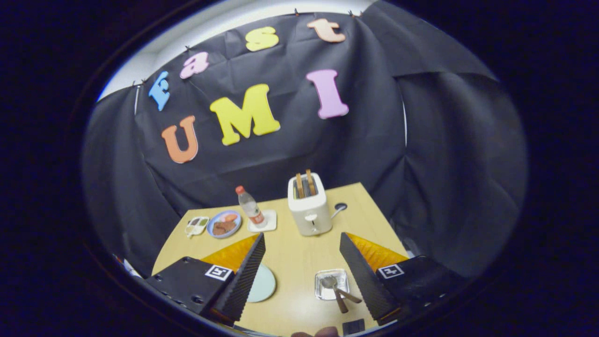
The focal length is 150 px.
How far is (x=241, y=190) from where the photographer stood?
0.504 meters

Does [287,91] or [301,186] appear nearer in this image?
[301,186]

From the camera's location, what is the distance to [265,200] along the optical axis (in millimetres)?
905

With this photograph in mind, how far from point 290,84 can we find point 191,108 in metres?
0.628

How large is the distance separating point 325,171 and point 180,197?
1096 millimetres

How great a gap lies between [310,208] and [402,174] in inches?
27.90

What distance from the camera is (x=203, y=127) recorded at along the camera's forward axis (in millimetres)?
706

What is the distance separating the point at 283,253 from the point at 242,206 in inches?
10.01

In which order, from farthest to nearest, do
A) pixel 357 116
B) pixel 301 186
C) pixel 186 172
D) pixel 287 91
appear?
pixel 186 172 → pixel 357 116 → pixel 287 91 → pixel 301 186

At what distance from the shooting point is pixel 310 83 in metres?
0.641

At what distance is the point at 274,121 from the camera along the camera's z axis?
0.730 m

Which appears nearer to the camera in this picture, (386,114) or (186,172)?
(386,114)

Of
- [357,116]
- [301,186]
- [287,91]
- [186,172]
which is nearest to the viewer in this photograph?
[301,186]

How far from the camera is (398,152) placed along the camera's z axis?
750 mm

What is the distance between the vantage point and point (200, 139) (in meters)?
0.729

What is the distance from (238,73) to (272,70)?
194 mm

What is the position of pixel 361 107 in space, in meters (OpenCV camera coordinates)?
(0.305, -0.392, 0.694)

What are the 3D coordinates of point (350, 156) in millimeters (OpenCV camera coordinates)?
(262, -98, 822)

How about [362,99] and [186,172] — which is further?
[186,172]

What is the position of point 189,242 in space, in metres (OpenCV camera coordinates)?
(-0.601, 0.428, 0.521)

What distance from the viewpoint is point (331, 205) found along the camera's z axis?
0.657 meters

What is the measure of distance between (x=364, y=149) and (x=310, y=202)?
0.535 meters

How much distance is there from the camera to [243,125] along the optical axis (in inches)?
28.63
